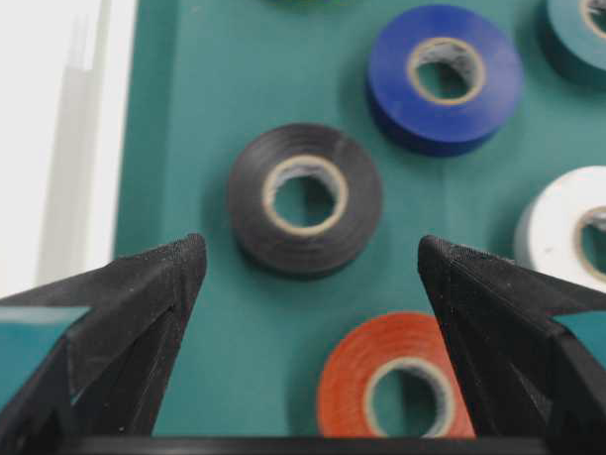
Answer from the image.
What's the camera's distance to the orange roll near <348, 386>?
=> Somewhere near 26 cm.
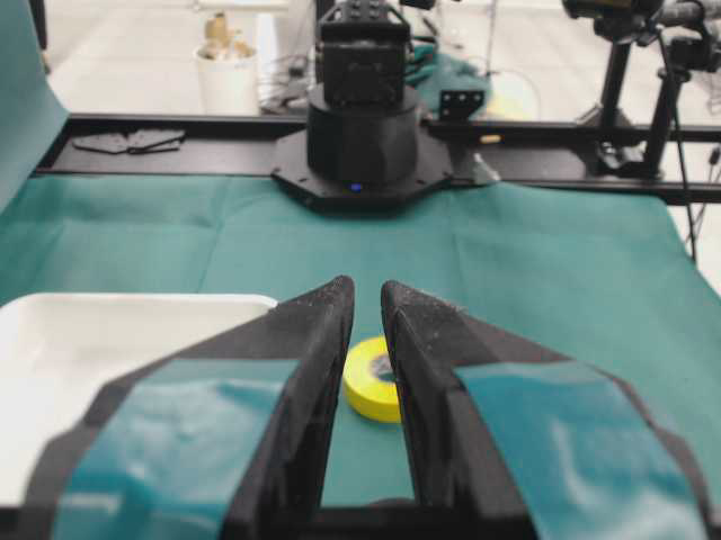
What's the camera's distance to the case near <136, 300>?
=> Somewhere near 57 cm.
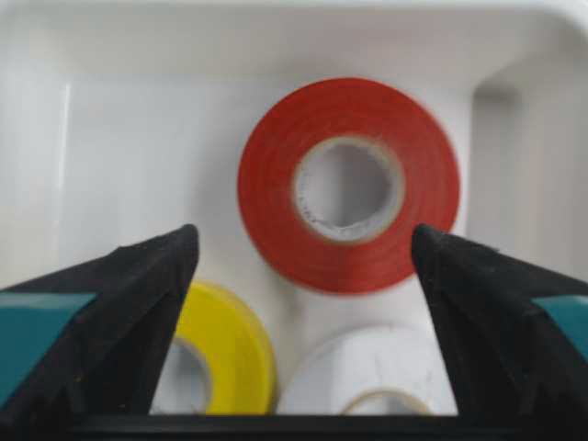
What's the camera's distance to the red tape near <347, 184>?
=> Somewhere near 22 cm.
